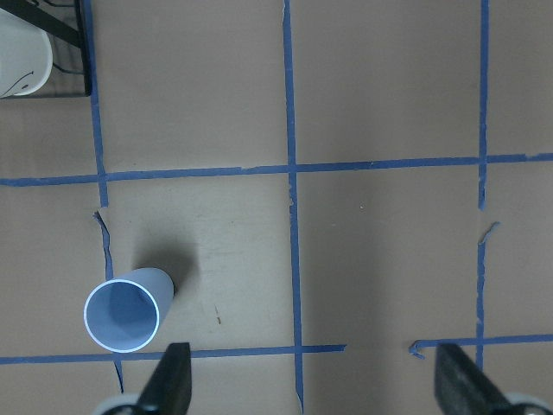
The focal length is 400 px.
Operator: What depth does the camera see the cup at (124, 313) at?
Robot: 491 millimetres.
Operator: Roughly how far is pixel (483, 273) from the cup at (124, 313) in the actual scene?
Robot: 459 millimetres.
Operator: How far are pixel (532, 257) and pixel (27, 358) from each other?
Robot: 681 millimetres.
Operator: What's the distance between pixel (53, 222) and pixel (302, 165)?
Robot: 328 millimetres.
Operator: Give the 3D distance separating pixel (148, 371) and pixel (285, 238).
Robot: 258 millimetres.
Operator: How far away from the viewer does pixel (53, 222) sit?
Robot: 514 millimetres.
Operator: From the camera, how far is pixel (148, 371)?
Robot: 537 millimetres.
Operator: the depth at pixel (532, 257)?
Robot: 521 millimetres.
